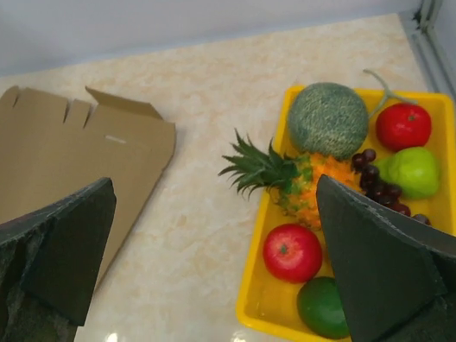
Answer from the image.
Out of reach or not: with a 20 centimeters straight-line reach from the fingertips, is the red apple @ x=292, y=250 out of reach? Format: JSON

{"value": true}

Measured from the camera's view, what's the offset of the yellow tray @ x=265, y=305 from the red apple @ x=292, y=250 in left/right, up/down and forward/back? Use centimetres. No need to be exact. Count right and down and forward as positive. Format: JSON

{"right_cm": -3, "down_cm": 8, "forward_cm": 3}

